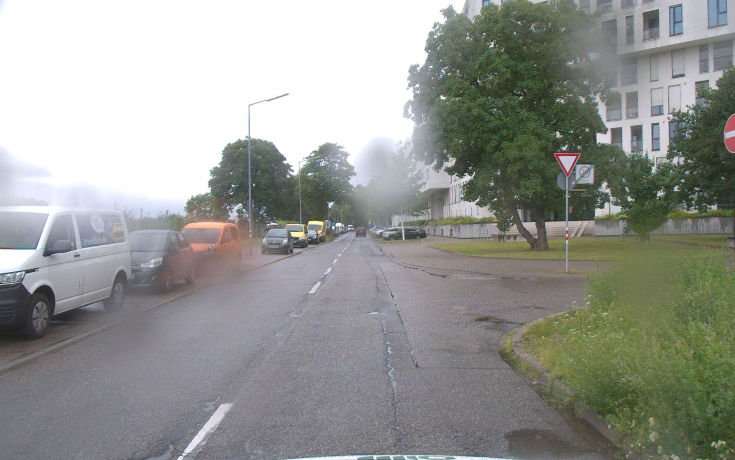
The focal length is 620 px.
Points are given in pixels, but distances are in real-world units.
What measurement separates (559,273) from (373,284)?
251 inches

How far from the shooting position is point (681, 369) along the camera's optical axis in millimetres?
3634

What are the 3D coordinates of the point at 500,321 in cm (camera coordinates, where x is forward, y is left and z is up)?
(1023, -210, -149)

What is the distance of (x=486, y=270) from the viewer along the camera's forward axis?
843 inches

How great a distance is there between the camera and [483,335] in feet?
29.1

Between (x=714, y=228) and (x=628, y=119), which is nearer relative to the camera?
(x=714, y=228)

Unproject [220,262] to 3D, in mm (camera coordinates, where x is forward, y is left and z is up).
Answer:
(21083, 5212, -1177)

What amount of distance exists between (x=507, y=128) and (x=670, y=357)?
1016 inches

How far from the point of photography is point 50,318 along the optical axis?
9605 mm

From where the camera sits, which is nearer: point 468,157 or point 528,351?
point 528,351

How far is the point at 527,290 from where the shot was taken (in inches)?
595

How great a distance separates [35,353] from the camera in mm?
8234

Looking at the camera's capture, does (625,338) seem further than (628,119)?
No

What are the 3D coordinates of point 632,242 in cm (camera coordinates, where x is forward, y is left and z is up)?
(3374, -1416, -82)

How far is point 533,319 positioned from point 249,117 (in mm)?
28971

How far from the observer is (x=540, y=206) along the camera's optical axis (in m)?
31.3

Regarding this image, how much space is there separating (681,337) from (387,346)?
14.6 ft

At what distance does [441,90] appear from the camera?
1215 inches

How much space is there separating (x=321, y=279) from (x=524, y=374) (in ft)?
40.7

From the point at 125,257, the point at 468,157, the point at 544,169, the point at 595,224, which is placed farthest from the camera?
the point at 595,224

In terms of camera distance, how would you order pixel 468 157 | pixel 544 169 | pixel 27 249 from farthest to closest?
pixel 468 157 > pixel 544 169 > pixel 27 249

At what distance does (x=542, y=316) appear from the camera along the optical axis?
10487 millimetres

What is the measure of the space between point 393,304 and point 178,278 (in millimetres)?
6851
